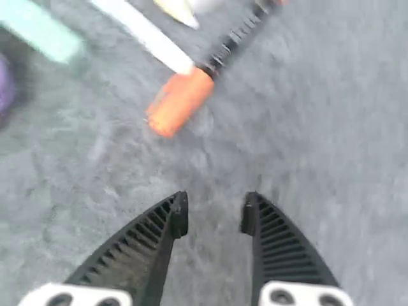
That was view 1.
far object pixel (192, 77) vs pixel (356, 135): pixel (356, 135)
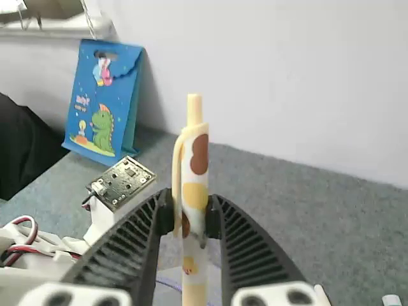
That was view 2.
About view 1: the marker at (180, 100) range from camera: 151mm
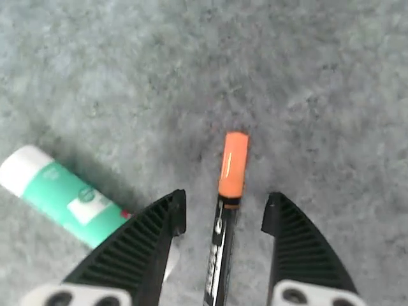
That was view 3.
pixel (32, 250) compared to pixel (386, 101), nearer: pixel (386, 101)
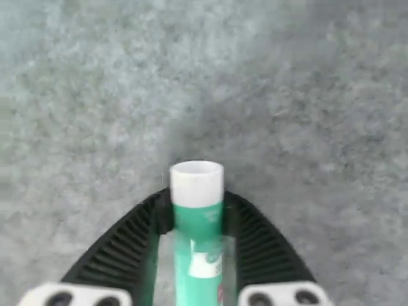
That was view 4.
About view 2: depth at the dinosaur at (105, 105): 658mm
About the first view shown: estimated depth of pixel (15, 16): 132mm
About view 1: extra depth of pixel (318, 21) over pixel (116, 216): 53mm
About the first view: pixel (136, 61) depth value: 159mm
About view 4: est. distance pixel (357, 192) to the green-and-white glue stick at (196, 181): 72mm
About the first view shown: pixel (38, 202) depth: 135mm
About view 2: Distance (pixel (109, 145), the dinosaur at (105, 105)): 93mm
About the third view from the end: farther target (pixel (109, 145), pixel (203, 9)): pixel (109, 145)
